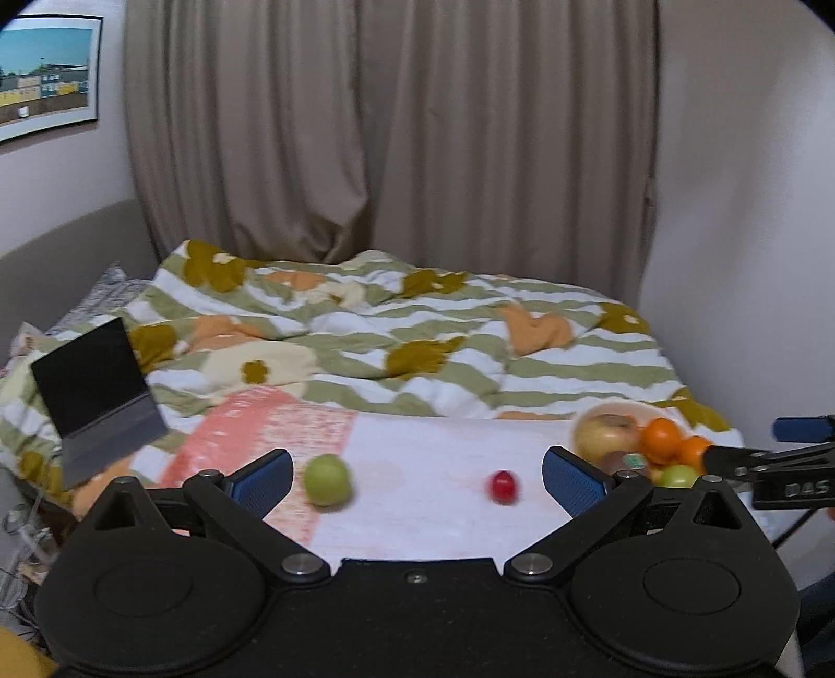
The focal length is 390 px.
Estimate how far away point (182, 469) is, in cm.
37.6
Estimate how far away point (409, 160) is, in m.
1.280
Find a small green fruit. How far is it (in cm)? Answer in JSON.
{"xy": [326, 479], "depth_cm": 35.4}
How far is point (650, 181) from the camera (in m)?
1.137
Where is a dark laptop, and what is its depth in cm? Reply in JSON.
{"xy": [97, 399], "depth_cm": 69.9}
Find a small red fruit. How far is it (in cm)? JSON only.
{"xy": [504, 486], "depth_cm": 37.2}
